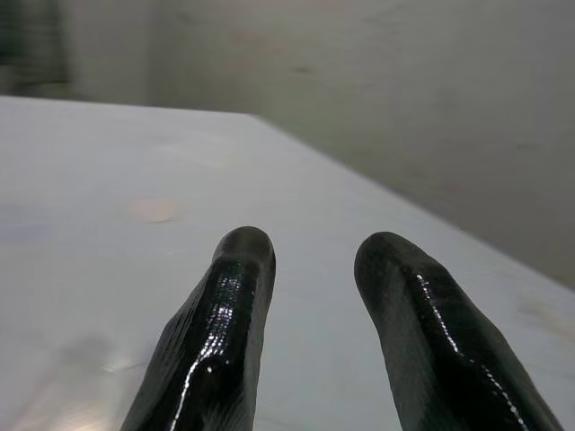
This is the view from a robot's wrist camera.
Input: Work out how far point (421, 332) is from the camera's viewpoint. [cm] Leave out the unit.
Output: 6.5
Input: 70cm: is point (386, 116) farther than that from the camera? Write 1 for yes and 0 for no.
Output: 1
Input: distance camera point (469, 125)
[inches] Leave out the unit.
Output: 32.5
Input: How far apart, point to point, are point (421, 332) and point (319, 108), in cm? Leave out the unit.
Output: 101.3
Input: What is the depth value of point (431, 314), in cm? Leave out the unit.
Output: 6.6
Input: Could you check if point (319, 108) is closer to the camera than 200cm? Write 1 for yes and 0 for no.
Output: 1
